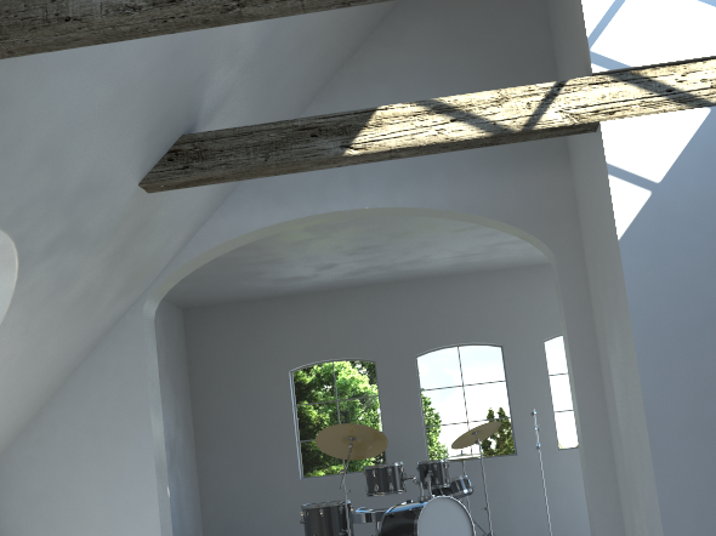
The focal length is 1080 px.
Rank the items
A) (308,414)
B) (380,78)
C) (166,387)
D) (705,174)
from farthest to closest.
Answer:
(308,414)
(166,387)
(380,78)
(705,174)

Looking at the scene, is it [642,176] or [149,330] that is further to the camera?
[149,330]

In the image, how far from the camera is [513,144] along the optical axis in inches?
262

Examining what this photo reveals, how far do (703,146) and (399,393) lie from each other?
22.1ft

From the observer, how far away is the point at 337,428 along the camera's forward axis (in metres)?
8.97

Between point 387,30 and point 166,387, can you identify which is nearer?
point 387,30

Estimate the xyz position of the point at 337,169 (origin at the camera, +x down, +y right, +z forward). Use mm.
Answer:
(-617, -125, 6744)

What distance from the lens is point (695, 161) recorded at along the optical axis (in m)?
5.26

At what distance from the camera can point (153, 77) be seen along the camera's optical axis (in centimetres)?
486

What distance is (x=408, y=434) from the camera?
11528mm

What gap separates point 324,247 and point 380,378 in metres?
2.64

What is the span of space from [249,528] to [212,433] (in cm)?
110

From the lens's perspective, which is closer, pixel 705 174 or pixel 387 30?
pixel 705 174

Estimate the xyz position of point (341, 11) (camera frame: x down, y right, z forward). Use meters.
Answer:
(-1.46, -0.09, 6.18)

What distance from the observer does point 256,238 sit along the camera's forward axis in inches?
273

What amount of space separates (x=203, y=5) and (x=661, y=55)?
2.72 m

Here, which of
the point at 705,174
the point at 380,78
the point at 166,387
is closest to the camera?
the point at 705,174

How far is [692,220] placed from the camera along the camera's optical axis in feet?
17.1

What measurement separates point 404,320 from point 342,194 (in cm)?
517

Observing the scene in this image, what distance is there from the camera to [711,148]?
5.27 metres

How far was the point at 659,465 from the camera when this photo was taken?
5040 mm

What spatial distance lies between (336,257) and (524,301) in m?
2.64

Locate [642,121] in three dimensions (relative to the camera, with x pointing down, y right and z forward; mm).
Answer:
(-717, 1397, 5320)
